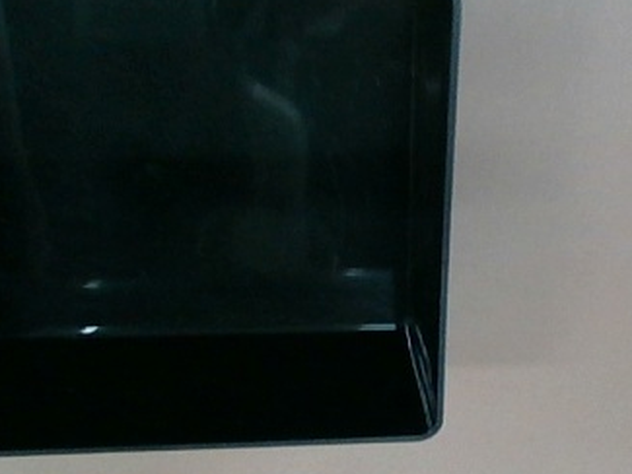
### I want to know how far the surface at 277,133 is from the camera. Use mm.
443mm.

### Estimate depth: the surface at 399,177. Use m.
0.450m.

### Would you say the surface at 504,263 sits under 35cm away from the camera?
No.

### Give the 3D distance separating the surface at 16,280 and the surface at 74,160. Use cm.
9.0cm.

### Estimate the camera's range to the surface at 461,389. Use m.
0.517m.

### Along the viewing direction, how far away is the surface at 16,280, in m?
0.490m.

